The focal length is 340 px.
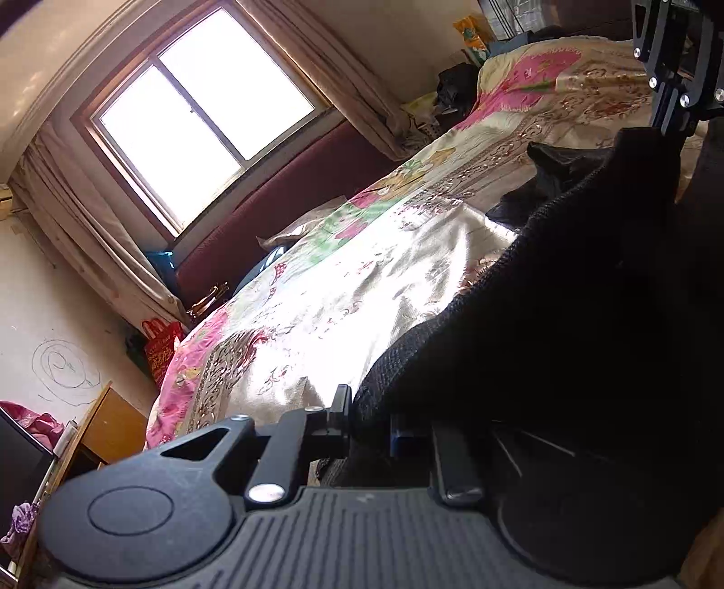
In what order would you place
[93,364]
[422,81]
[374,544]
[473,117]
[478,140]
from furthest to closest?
[422,81], [93,364], [473,117], [478,140], [374,544]

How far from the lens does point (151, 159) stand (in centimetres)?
185.6

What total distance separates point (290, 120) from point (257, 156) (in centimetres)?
34.4

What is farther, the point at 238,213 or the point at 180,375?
the point at 238,213

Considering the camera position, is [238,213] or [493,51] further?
[238,213]

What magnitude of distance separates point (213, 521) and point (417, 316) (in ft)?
1.212

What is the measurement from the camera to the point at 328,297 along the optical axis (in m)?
0.594

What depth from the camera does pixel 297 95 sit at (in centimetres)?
196.7

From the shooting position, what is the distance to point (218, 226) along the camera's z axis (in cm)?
200.5

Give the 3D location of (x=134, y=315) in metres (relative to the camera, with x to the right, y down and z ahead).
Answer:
(-1.521, -0.006, 1.862)

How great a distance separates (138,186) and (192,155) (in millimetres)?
450

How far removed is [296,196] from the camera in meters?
1.957

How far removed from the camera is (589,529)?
0.041 metres

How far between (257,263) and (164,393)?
126.8cm

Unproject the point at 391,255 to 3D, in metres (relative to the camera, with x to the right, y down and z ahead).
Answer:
(0.046, -0.105, 0.583)

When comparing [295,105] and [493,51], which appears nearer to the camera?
[493,51]

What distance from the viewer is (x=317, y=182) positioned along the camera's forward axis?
195.4 cm

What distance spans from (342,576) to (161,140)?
8.604 feet

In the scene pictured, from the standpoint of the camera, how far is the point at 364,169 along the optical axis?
196.6 cm

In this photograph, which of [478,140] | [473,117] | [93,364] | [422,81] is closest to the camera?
[478,140]

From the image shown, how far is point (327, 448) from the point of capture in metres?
0.096

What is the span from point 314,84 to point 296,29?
17.34 inches

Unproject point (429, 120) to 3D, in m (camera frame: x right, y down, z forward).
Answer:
(0.387, -1.178, 1.774)
